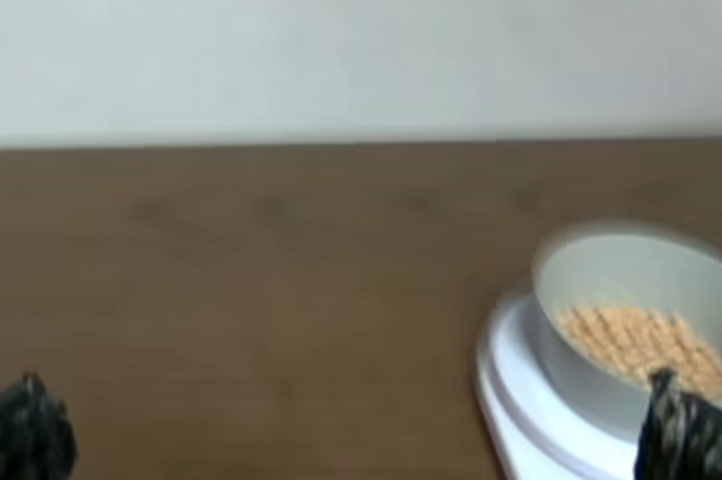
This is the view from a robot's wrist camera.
> Along the approach direction, how far must the gripper still advance to reach the white scale seen at <567, 463>? A rough figure will do.
Approx. 163 mm
> How far left or right should I steer the arm to line up with the bowl seen at <615, 261>? A rough figure will do.
Right: 139 mm
> Is the white scale seen at <567, 463> on the gripper's right or left side?
Right
> What's the approach distance from the fingertips to the bowl seen at <615, 261>? A rough figure will do.
Approx. 261 mm
